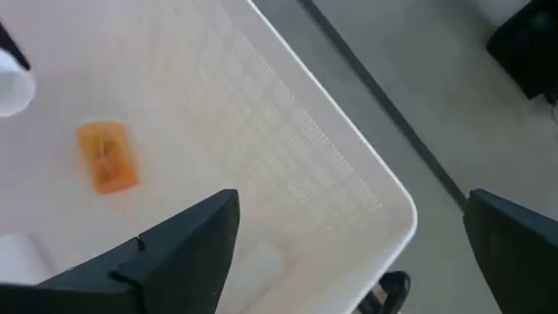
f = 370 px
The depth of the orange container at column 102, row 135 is 37.2 centimetres.
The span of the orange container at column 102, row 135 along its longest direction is 7.5 centimetres.
